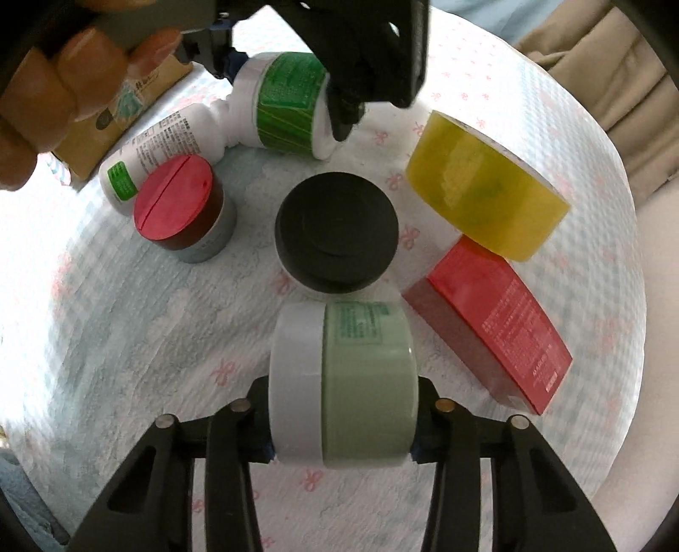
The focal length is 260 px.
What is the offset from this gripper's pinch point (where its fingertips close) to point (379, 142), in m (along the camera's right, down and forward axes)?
(0.024, -0.123, 0.011)

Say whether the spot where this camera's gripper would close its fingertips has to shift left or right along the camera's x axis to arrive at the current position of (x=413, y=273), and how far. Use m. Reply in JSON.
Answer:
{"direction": "right", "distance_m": 0.036}

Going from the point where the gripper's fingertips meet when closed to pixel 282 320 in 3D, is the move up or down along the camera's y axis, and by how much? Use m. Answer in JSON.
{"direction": "up", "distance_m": 0.025}

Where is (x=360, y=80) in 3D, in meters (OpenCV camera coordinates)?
(0.009, -0.080, 0.078)

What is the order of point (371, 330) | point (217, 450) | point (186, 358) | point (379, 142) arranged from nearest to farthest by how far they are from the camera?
point (217, 450), point (371, 330), point (186, 358), point (379, 142)

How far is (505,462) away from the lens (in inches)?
2.16

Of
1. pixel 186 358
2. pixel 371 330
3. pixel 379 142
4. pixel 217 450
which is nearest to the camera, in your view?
pixel 217 450

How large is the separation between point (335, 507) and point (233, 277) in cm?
12.7

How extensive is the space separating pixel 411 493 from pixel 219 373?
0.115 metres

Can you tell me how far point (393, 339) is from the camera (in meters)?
0.083

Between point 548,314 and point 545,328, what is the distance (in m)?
0.047

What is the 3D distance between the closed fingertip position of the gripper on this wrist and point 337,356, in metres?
0.053

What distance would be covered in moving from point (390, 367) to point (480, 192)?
0.074 meters

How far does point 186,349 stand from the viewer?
10.8 cm

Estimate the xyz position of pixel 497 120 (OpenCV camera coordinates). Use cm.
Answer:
(13.2, -13.7, 15.3)

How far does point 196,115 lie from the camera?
0.340 ft

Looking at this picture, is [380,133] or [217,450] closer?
[217,450]

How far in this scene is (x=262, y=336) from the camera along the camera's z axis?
0.373 ft

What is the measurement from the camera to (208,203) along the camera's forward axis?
0.097 m

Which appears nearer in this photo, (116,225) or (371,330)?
(371,330)

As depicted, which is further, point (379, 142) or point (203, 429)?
point (379, 142)

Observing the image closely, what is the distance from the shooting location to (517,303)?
0.093m

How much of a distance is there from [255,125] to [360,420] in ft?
0.460

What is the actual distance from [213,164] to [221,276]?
7.1 centimetres

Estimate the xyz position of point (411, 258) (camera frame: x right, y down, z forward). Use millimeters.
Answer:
(36, -14, 125)

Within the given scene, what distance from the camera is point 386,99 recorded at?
0.284 feet

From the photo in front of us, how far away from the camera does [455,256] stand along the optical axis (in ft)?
0.314
